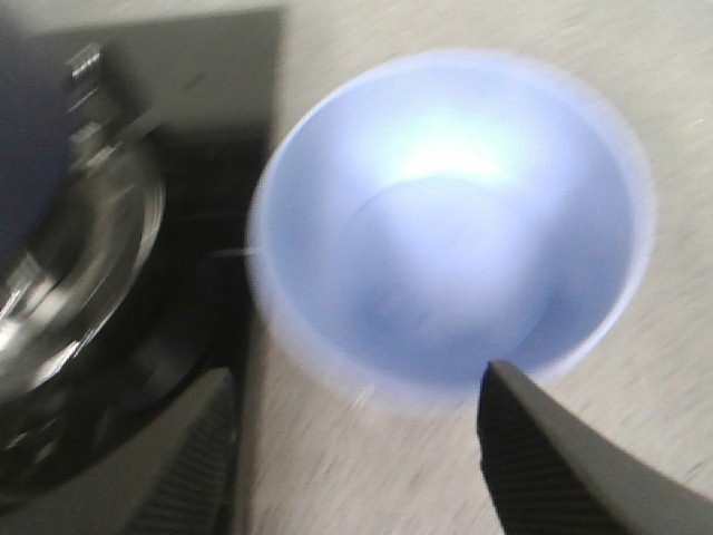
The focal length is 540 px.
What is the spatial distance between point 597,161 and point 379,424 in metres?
0.150

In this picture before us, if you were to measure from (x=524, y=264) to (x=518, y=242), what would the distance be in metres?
0.013

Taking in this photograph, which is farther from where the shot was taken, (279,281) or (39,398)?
(39,398)

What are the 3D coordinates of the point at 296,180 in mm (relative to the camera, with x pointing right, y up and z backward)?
(-29, 34, -246)

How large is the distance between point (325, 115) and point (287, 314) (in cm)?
9.7

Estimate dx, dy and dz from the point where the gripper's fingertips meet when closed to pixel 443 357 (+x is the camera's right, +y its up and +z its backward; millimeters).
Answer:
(38, -15, -134)

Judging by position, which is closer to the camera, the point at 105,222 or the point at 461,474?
the point at 461,474

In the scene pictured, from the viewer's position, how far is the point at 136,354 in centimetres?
27.8

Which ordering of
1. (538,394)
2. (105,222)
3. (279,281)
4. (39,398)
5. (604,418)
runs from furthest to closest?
1. (105,222)
2. (39,398)
3. (604,418)
4. (279,281)
5. (538,394)

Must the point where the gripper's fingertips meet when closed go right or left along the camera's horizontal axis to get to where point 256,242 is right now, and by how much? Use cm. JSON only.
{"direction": "left", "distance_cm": 4.2}

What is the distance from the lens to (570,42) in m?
0.339

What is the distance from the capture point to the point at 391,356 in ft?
0.822

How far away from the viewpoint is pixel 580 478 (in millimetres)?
72

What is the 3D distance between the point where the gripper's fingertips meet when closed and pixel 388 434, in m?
0.142

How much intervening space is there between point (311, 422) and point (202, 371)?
0.061m

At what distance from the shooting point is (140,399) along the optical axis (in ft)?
0.881

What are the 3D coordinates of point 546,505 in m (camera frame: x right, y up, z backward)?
(0.028, -0.037, -0.082)

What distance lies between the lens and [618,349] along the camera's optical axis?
25.3 cm

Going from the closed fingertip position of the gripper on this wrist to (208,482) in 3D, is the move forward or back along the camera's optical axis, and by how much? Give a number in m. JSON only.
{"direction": "back", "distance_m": 0.022}

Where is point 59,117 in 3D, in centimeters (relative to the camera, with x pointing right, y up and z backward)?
(-13.6, 6.2, -24.9)

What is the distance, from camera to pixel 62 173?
0.247 m

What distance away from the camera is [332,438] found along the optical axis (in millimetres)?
252

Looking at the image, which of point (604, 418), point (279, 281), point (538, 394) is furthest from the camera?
point (604, 418)

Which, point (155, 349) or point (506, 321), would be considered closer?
point (506, 321)

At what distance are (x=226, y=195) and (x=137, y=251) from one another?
0.188ft

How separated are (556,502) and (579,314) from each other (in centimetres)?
14.5

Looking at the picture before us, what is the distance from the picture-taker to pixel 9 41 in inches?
8.84
